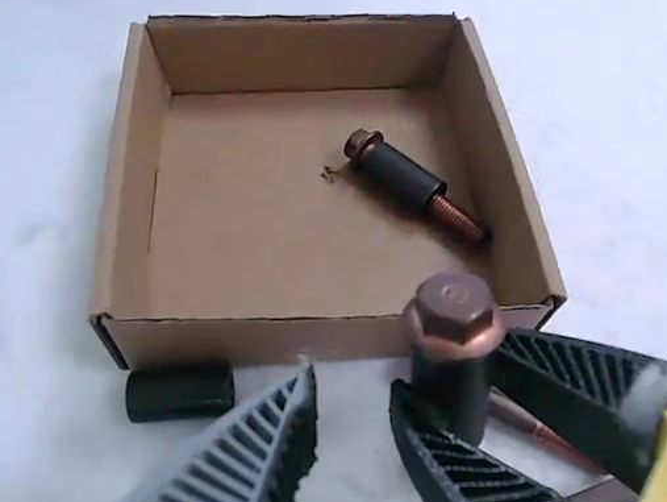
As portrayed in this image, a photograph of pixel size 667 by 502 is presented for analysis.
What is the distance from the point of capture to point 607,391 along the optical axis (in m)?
0.121

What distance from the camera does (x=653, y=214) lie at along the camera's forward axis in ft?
0.846

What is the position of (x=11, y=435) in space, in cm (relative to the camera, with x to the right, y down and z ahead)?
(-11.1, 6.4, 20.7)

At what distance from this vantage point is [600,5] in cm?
33.6

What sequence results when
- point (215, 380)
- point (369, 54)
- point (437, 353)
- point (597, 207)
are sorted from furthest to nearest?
point (369, 54), point (597, 207), point (215, 380), point (437, 353)

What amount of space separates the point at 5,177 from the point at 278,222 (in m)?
0.125

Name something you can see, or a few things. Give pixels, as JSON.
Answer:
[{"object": "sleeve", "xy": [451, 393]}, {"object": "copper shaft", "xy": [543, 432]}]

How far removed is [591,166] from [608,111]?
0.039 meters

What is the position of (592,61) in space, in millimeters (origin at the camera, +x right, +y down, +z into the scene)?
(135, -99, 311)

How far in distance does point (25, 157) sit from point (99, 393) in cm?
12.6

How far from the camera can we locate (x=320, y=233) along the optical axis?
25.0 centimetres

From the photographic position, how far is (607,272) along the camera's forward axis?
241 millimetres

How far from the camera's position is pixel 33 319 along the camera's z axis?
231 mm

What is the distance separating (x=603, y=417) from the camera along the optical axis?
120 mm

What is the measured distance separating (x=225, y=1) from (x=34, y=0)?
0.107 m

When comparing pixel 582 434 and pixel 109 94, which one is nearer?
pixel 582 434

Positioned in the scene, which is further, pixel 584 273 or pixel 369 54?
pixel 369 54

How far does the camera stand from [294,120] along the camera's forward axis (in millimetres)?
285
